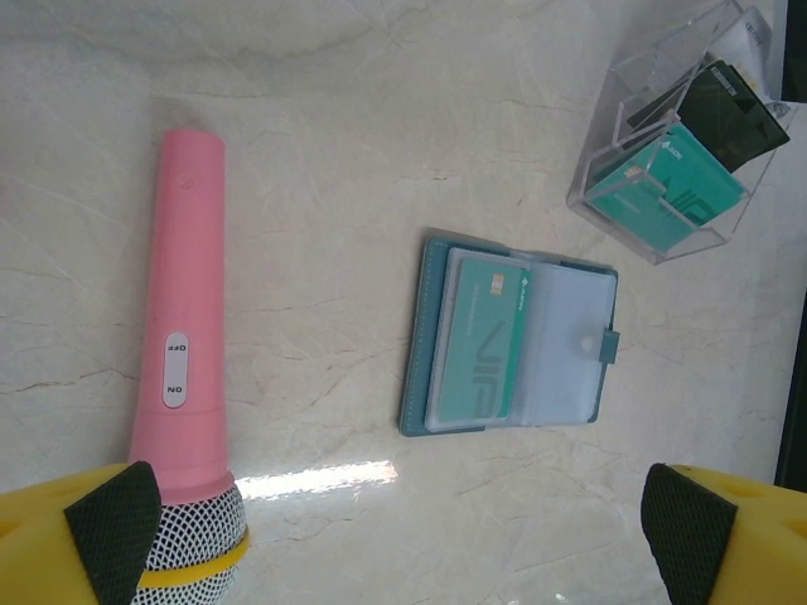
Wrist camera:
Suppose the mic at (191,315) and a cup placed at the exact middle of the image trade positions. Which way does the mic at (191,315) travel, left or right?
right
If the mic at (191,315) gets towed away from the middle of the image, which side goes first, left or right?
left
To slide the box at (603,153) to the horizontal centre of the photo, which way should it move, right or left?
left
